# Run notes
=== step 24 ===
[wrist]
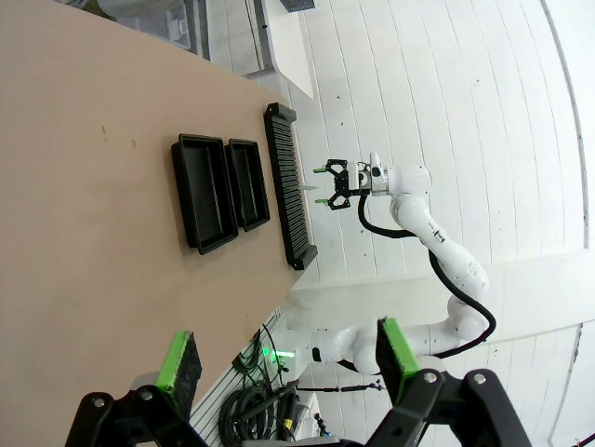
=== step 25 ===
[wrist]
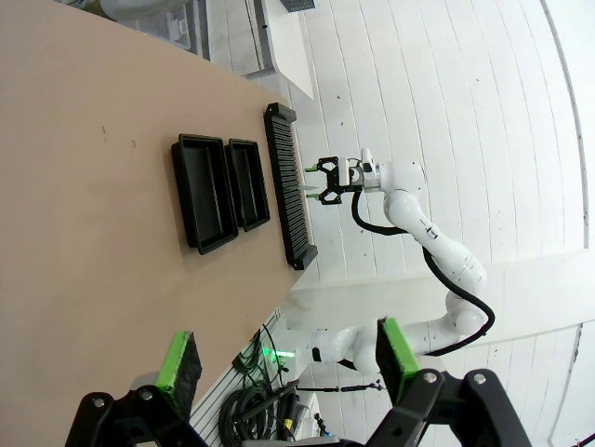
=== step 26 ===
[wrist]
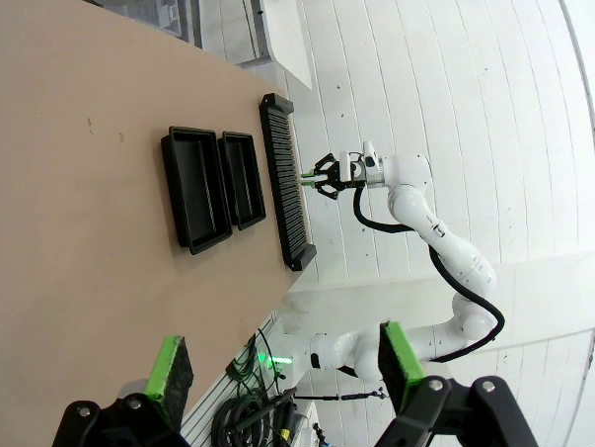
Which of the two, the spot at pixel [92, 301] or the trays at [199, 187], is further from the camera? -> The trays at [199, 187].
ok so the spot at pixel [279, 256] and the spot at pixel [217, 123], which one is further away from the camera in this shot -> I'd go with the spot at pixel [279, 256].
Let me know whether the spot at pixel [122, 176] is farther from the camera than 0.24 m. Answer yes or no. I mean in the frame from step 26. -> Yes.
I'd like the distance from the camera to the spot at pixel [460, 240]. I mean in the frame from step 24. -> 1.95 m or so.
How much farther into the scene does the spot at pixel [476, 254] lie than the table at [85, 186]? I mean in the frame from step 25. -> My estimate is 1.60 m.
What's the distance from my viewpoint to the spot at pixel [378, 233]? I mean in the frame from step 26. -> It's roughly 2.08 m from the lens.
